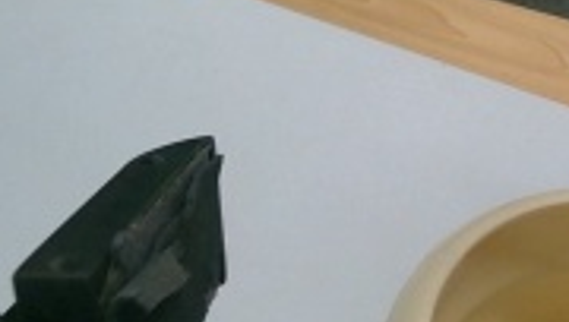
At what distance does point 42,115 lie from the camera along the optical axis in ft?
1.373

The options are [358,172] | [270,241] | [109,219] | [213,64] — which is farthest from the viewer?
[213,64]

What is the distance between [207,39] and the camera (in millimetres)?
444

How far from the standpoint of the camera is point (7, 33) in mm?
497

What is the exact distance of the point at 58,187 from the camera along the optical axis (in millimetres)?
369

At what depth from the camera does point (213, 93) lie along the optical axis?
40.1 cm

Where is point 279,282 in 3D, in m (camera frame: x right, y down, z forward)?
(-0.001, 0.050, 0.290)

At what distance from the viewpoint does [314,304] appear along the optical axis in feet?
0.912

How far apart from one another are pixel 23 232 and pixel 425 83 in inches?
8.32

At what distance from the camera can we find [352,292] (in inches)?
10.93

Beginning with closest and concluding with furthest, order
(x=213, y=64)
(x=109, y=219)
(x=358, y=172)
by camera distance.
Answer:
(x=109, y=219)
(x=358, y=172)
(x=213, y=64)

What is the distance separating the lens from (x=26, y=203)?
36.5cm

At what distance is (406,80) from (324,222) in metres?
0.107

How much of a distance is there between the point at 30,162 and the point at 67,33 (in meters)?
0.127

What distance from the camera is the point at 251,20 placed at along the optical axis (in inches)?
17.74

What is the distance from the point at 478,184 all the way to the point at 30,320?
0.848 ft

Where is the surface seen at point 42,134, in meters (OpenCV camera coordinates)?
(-0.129, -0.015, 0.405)

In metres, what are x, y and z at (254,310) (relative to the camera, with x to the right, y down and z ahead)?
(-0.011, 0.060, 0.283)

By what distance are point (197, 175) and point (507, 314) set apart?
0.133 m

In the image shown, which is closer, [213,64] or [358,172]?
[358,172]

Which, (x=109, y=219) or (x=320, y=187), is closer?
(x=109, y=219)

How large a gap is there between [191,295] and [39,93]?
0.374 m

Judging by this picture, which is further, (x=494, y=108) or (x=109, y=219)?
(x=494, y=108)
